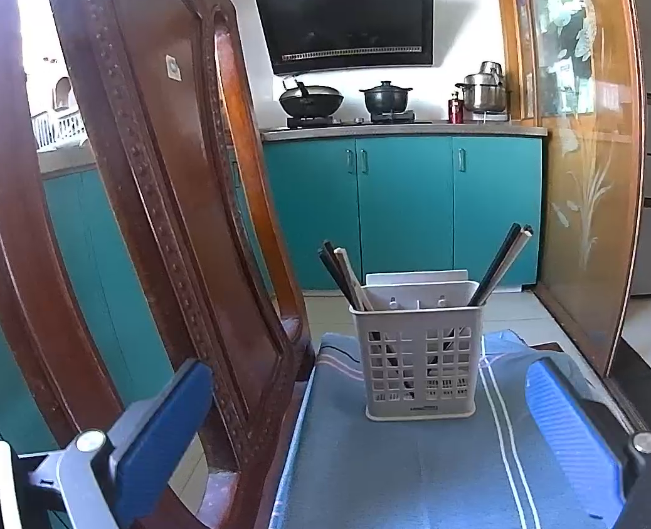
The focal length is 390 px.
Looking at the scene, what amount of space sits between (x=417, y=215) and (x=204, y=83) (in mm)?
1400

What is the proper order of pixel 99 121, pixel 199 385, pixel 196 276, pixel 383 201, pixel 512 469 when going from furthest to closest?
1. pixel 383 201
2. pixel 512 469
3. pixel 196 276
4. pixel 99 121
5. pixel 199 385

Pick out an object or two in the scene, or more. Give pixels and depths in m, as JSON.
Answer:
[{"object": "utensil basket", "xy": [419, 361], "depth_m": 0.401}]

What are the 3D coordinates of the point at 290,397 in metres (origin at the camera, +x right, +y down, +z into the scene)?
(-0.041, 0.147, 0.409)

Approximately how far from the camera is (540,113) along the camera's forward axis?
1.49 m

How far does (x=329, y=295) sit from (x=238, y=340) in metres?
1.51

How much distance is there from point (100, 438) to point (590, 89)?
4.796 ft

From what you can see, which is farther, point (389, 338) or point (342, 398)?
point (342, 398)

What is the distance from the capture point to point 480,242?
1.63 meters

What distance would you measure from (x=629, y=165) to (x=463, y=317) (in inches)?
35.63

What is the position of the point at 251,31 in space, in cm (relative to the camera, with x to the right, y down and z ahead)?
(-46.8, -134.1, 191.5)

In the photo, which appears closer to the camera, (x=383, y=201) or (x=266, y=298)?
(x=266, y=298)

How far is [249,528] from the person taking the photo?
240 millimetres

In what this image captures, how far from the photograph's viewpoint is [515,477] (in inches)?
12.22

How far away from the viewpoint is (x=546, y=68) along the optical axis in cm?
132.9

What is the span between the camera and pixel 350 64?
1.86 m

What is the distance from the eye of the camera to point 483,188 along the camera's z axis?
154.7cm

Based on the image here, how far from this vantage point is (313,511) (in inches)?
12.32
